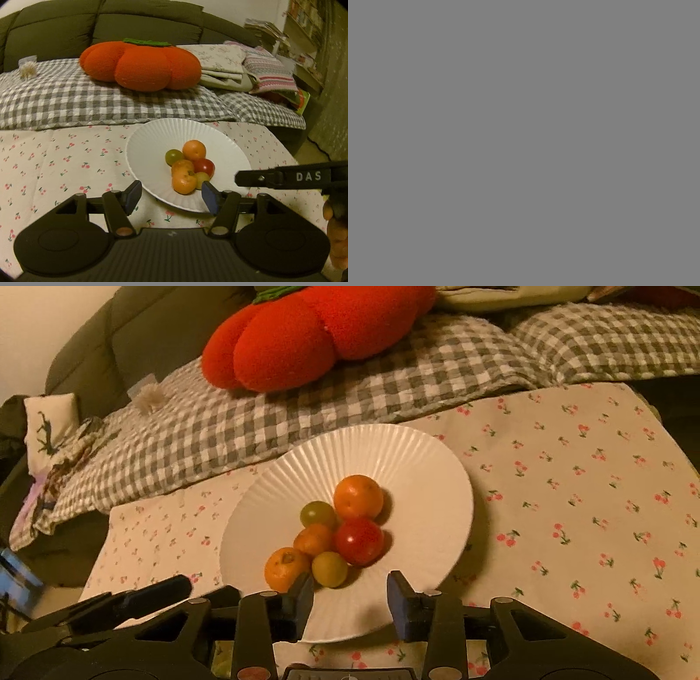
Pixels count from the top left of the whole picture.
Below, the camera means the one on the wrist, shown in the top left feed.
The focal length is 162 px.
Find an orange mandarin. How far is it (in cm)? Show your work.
Location: (183, 182)
Edge pixels: (172, 175), (196, 186)
Size in pixels = √((196 - 172)² + (186 - 175)²) = 26 px
True size ≈ 3.5 cm
Depth = focal length · true size / size in pixels = 162 · 3.5 / 26 = 21.8 cm
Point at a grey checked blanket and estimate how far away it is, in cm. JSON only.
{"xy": [87, 101], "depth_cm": 31.4}
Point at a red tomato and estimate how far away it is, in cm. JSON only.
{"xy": [204, 166], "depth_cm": 25.6}
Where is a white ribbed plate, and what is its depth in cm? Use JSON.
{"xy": [151, 147], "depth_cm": 28.1}
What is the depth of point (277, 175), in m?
0.106
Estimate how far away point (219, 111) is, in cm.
44.0
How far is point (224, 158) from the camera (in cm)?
29.8
